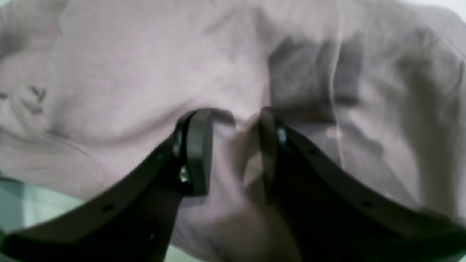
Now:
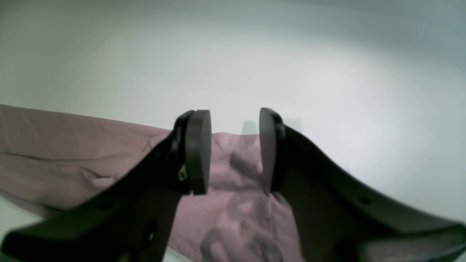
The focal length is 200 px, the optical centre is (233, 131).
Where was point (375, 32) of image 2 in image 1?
out of view
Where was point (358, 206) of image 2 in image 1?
on the gripper
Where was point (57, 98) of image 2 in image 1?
out of view
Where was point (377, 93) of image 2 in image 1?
out of view
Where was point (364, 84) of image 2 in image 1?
out of view
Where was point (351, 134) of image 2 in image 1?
out of view
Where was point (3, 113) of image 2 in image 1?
out of view
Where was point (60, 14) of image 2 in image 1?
out of view
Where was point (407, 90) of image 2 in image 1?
out of view
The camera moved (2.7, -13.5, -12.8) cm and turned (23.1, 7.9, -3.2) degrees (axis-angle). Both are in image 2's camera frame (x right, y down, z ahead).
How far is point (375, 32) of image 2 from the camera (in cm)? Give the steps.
Same point in image 1: out of view, so can't triangulate
Depth by eye ~ 30.8 cm
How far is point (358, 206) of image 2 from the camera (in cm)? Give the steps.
Same point in image 1: it moves with the camera, so can't triangulate
Depth by eye ~ 5.2 cm
